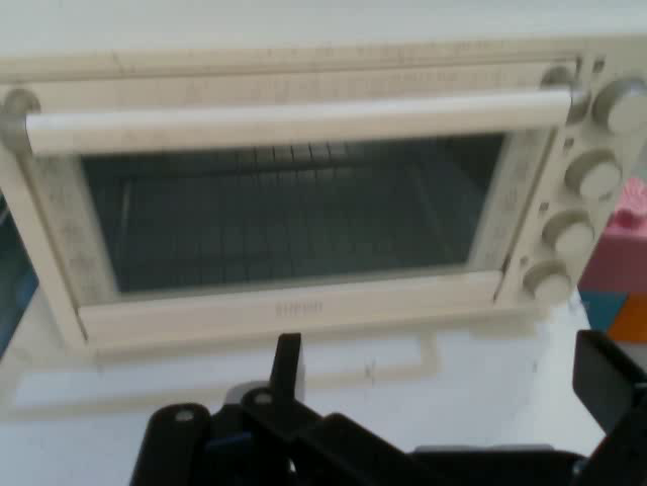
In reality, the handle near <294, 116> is 24 mm wide.
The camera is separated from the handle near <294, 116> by 381 mm.
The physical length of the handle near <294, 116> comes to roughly 329 mm.
